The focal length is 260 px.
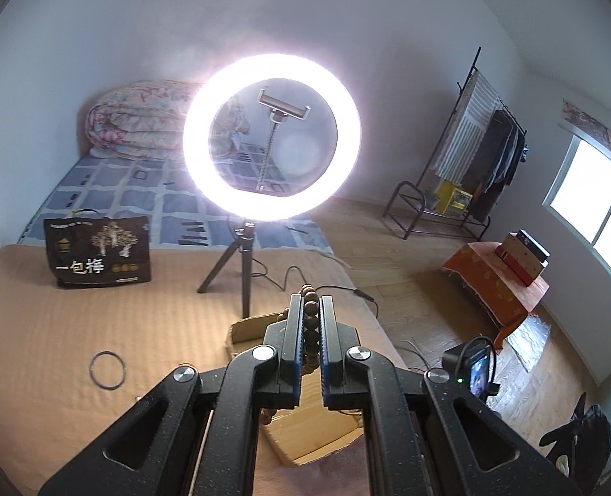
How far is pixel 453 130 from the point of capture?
4.981 feet

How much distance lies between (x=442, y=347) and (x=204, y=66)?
192.9 centimetres

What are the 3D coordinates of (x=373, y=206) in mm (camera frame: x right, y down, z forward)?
(605, -364, 2198)

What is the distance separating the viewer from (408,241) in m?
1.874

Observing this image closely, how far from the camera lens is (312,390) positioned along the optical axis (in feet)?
1.348

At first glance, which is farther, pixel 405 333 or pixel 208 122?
pixel 405 333

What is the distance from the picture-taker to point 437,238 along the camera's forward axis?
7.144 feet

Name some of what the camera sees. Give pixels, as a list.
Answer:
- ring light (272,136)

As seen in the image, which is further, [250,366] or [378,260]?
[378,260]

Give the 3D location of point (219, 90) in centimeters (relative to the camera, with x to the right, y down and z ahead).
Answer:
(-11.1, -20.1, 26.9)

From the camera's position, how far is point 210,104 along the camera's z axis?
27.9cm

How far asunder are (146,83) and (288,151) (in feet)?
3.485

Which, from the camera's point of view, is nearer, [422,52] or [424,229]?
[422,52]

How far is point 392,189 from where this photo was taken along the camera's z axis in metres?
2.218

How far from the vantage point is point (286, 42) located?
1.117m

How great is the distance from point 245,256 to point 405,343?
0.895m

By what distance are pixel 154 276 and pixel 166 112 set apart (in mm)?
717

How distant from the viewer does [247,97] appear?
49.86 inches
